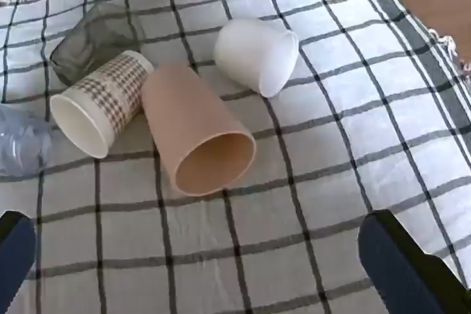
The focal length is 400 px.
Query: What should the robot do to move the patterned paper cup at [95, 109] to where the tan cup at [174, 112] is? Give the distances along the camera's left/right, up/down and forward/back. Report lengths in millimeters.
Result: Right: 70 mm, then down: 2 mm, then back: 12 mm.
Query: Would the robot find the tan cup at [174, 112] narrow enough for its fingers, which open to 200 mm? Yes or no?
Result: Yes.
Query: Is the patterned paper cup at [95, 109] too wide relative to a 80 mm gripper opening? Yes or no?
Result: No.
